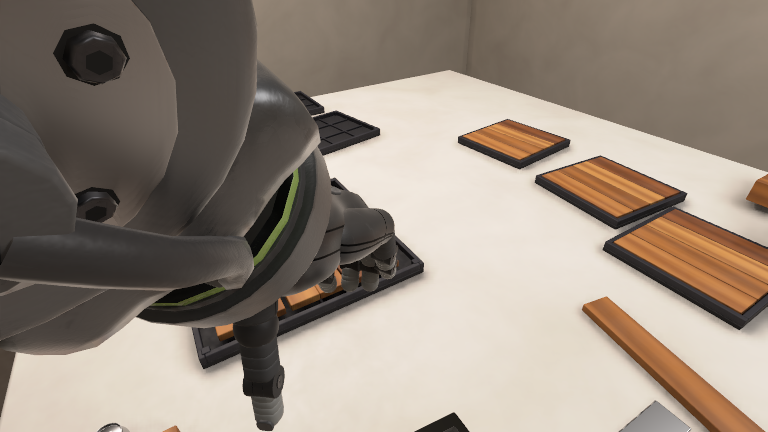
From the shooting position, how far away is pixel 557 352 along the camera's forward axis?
64.9 centimetres

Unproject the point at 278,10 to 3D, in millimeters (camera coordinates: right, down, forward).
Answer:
(-722, -1406, 2681)

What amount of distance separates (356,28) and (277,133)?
328.0cm

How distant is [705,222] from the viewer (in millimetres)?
887

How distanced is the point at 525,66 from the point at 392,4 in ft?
3.821

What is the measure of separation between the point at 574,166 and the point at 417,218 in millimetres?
510

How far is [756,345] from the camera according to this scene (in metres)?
0.648

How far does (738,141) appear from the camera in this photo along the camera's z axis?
2107 mm

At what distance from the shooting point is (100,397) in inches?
23.89

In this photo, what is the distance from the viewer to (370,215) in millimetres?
161

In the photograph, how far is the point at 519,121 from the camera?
4.941 feet

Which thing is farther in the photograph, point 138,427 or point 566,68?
point 566,68

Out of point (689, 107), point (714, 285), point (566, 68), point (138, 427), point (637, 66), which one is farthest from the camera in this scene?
point (566, 68)

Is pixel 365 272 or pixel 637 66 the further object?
pixel 637 66

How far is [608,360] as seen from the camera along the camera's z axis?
634mm

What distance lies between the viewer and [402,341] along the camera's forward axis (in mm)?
677

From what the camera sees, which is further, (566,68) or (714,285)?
(566,68)

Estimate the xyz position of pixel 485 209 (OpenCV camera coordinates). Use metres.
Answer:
(0.261, -0.017, 1.009)

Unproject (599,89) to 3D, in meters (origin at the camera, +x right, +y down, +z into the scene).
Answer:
(1.473, -0.864, 2.678)

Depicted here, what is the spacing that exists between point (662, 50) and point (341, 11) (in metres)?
2.104

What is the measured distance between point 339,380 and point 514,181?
76.3 cm

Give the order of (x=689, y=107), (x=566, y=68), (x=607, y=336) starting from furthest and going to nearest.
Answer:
1. (x=566, y=68)
2. (x=689, y=107)
3. (x=607, y=336)

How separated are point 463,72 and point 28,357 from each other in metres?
3.729
